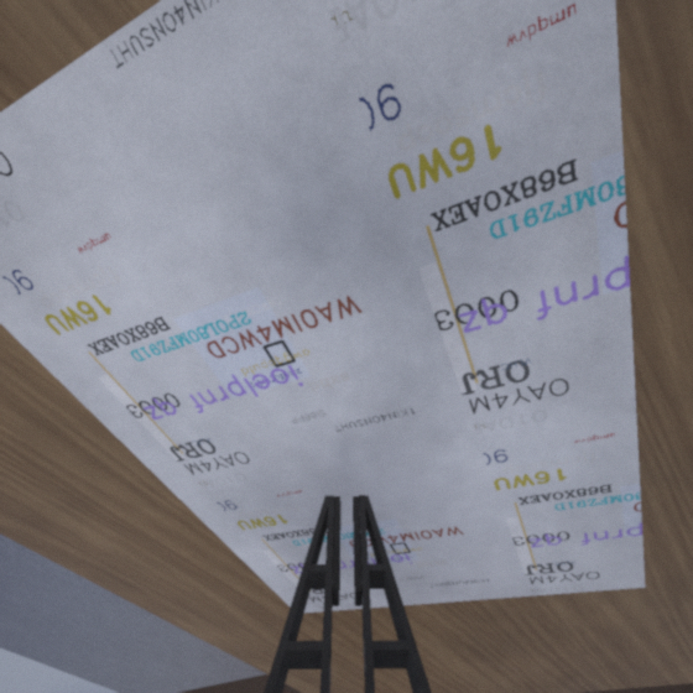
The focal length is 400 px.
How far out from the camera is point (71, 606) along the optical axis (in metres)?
0.31

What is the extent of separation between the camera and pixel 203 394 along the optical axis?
161mm

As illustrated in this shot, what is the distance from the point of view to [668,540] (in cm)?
18.5

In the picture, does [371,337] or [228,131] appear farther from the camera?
[371,337]

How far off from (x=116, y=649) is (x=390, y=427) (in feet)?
1.26

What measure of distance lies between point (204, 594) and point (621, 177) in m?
0.32

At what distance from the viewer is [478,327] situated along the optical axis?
131mm

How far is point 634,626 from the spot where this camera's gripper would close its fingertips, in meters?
0.24

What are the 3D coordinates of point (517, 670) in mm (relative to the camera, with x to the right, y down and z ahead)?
(125, 236, 289)

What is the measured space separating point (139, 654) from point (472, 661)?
11.55 inches

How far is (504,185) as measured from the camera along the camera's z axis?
0.10 metres

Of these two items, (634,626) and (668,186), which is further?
(634,626)

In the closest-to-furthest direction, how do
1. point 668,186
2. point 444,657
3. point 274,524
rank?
point 668,186, point 274,524, point 444,657

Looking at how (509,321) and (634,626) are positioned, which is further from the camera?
(634,626)

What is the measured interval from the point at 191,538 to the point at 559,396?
210 millimetres

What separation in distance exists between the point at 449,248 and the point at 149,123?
0.09m

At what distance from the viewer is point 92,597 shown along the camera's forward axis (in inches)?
11.68

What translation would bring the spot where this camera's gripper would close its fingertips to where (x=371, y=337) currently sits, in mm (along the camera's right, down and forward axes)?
(9, -51, 17)

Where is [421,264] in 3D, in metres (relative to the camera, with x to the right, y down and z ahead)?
(0.023, -0.025, 0.120)

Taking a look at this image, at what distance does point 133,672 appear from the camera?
1.297 feet

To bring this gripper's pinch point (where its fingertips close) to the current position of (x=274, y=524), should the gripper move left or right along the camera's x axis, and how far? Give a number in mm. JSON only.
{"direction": "left", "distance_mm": 39}

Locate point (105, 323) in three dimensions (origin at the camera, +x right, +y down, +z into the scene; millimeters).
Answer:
(-89, -8, 146)

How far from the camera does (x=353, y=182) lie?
10.9cm

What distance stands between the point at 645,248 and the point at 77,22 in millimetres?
157

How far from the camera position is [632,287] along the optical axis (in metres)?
0.12

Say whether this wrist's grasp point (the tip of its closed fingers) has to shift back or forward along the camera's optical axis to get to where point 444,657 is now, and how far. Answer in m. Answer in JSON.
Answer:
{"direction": "forward", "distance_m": 0.170}

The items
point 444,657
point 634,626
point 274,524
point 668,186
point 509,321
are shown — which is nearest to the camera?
point 668,186
